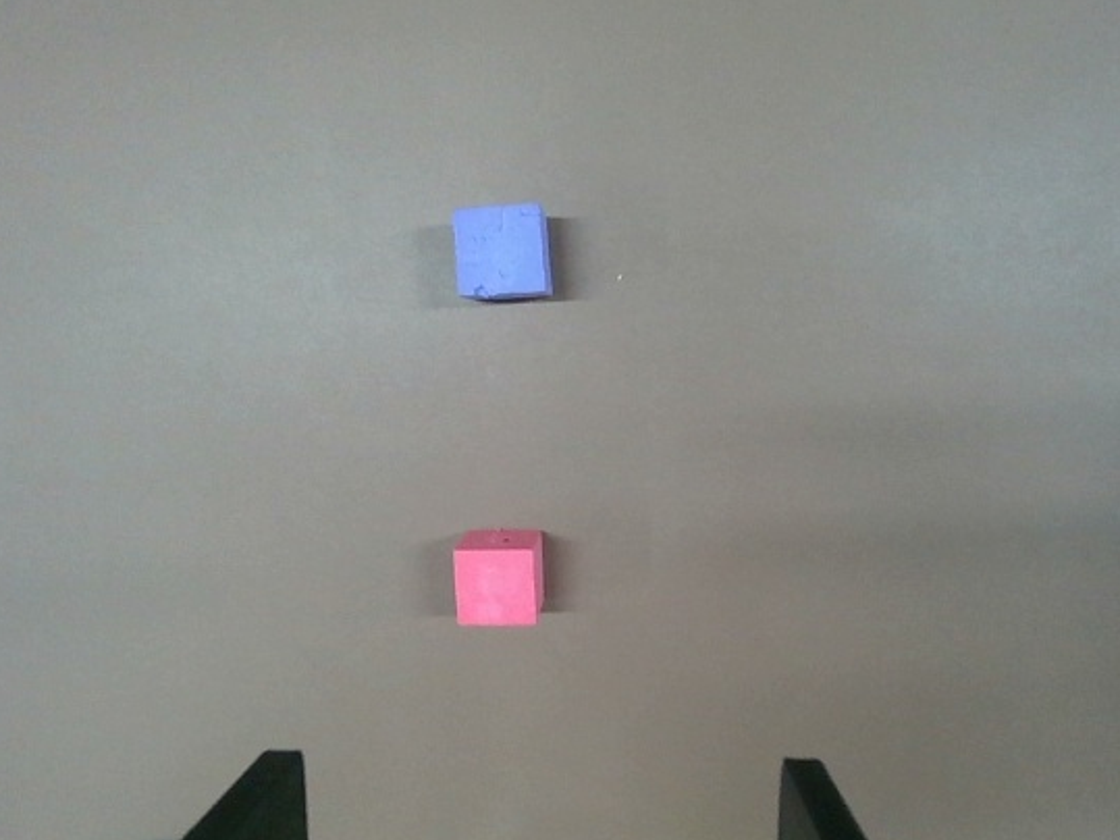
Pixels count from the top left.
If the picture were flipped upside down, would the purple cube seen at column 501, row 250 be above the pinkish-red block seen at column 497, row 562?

No

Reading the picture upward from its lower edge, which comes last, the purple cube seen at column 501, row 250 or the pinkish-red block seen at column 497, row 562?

The purple cube

